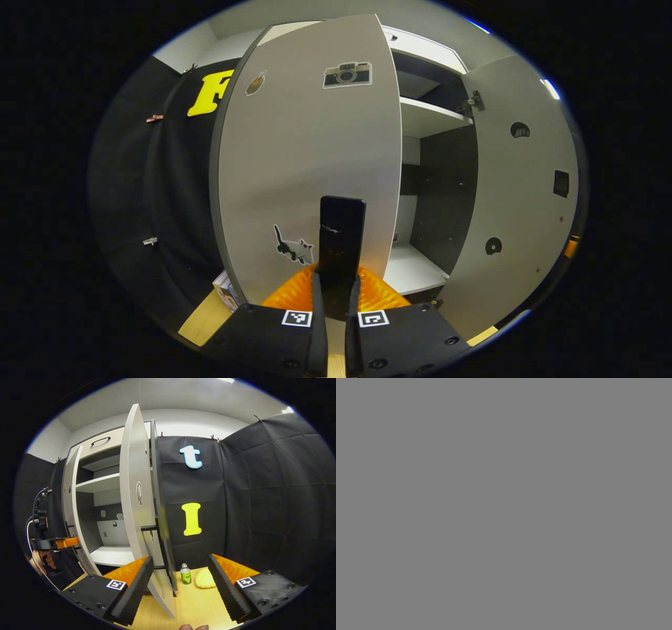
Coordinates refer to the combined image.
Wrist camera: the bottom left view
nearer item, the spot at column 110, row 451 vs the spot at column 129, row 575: the spot at column 129, row 575
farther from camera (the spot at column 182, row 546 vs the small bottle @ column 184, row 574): the spot at column 182, row 546
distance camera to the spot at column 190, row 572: 20 inches
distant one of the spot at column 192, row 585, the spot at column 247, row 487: the spot at column 247, row 487
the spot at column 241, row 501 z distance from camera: 26 inches
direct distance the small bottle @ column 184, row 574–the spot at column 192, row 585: 6 inches
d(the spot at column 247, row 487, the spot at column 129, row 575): 33 inches
